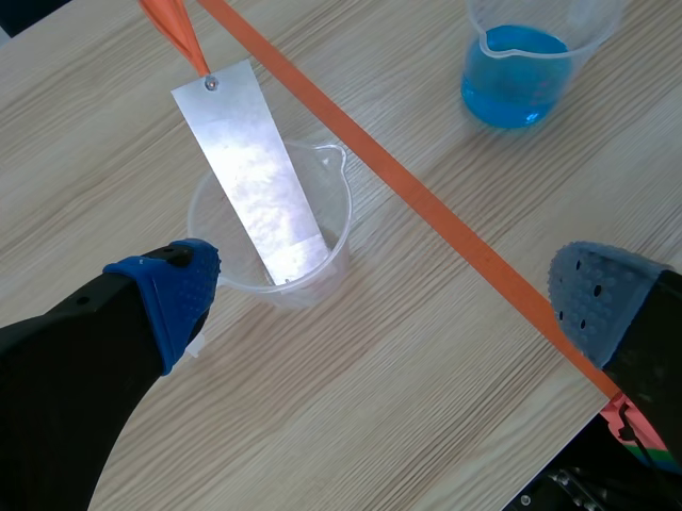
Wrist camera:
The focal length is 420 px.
<question>Camera-wise, point <204, 18> or the metal plate @ <256, 181>, which is closer?</question>
<answer>the metal plate @ <256, 181></answer>
<question>Please tell me the depth of point <442, 26> as seen from the camera. In inches, please.</question>
<answer>around 14.8 in</answer>
<question>Depth-wise, point <152, 32> or point <25, 291>: which comes first?</question>
<answer>point <25, 291></answer>
